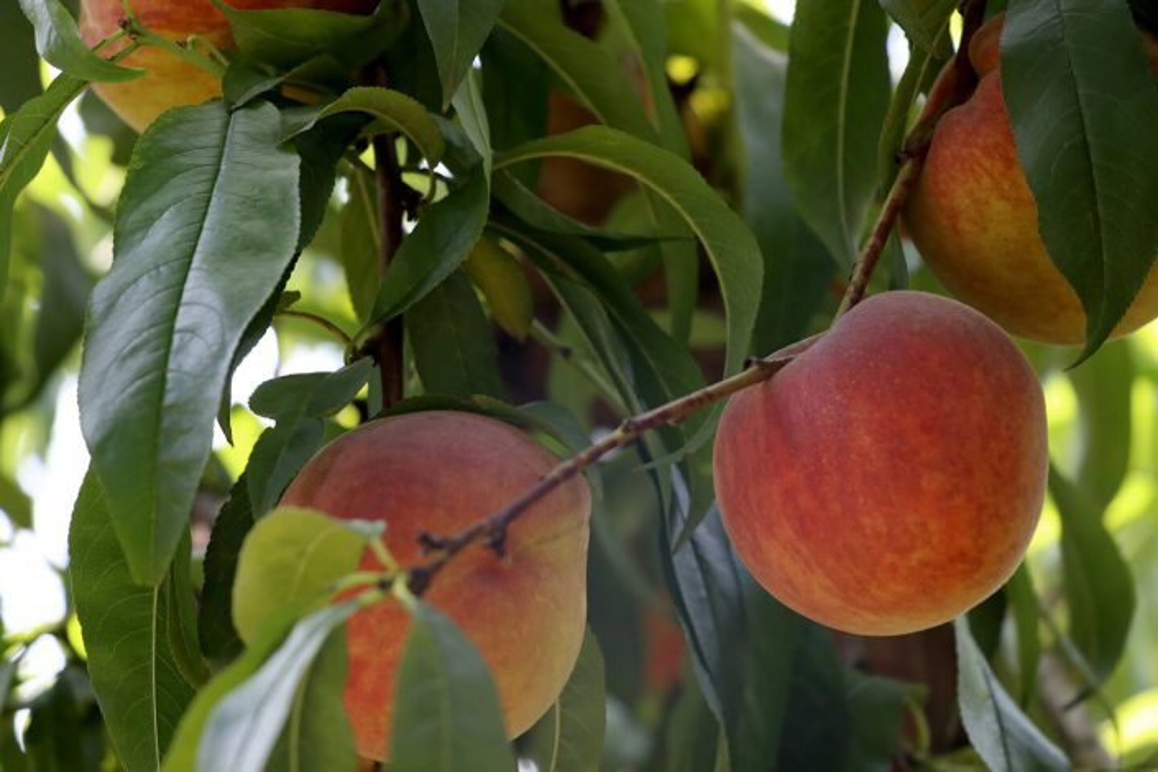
> Give your best guess for how wide the orange-yellow peach at (475, 579) is.
A: 20.5 cm
B: 7.4 cm
C: 12.3 cm
D: 4.5 cm
B
> What's the 3D distance the orange-yellow peach at (475, 579) to the leaf at (181, 309)?
A: 30.7 cm
B: 57.9 cm
C: 16.3 cm
D: 8.6 cm
D
